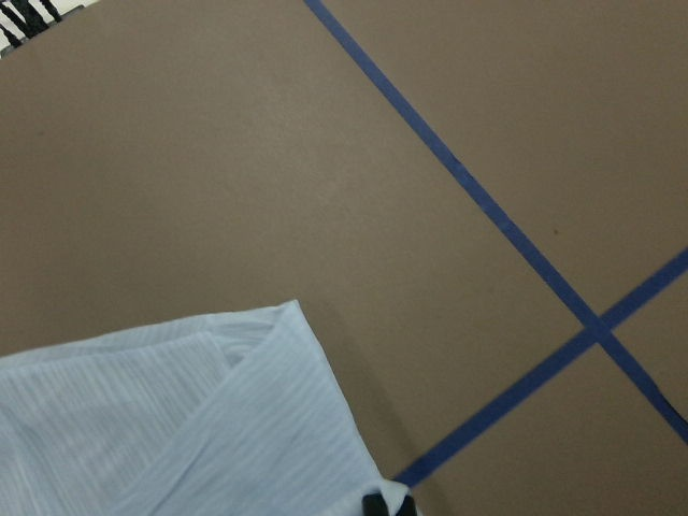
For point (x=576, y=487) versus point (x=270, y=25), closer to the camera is point (x=576, y=487).
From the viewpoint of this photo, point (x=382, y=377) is 10.9 inches away.
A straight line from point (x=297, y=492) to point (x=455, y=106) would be 9.8 inches long.
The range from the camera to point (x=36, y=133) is 13.5 inches.
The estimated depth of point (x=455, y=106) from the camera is 12.7 inches.
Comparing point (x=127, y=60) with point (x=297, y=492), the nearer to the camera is point (x=297, y=492).
